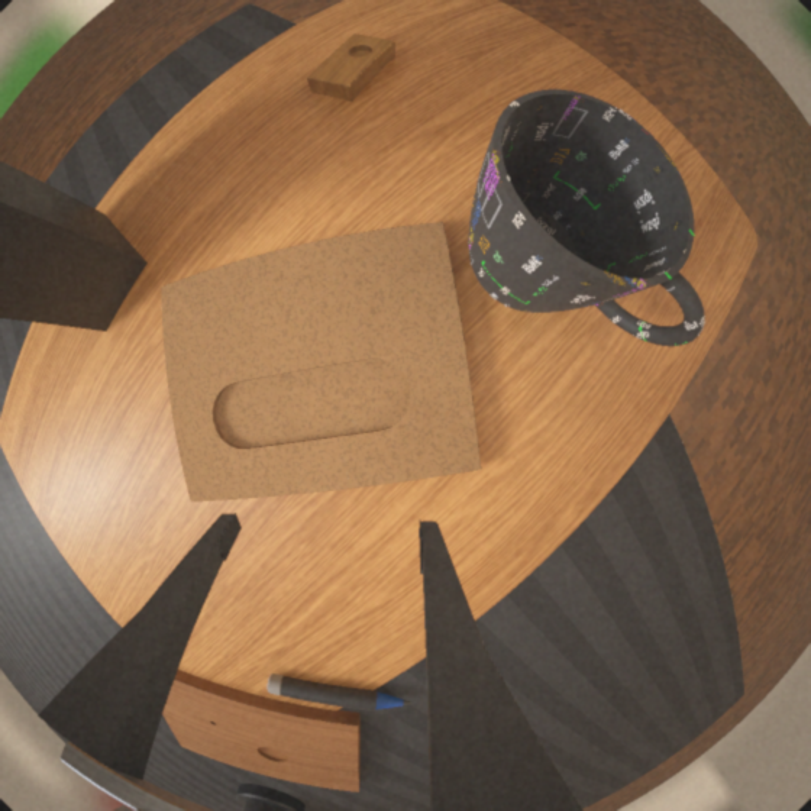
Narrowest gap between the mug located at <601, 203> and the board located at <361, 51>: 5 inches
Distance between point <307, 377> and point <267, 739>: 12 inches
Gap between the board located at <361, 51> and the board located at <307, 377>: 4 inches
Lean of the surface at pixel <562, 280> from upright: 1 deg
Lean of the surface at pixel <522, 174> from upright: 6 deg
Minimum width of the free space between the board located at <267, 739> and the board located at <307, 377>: 7 inches
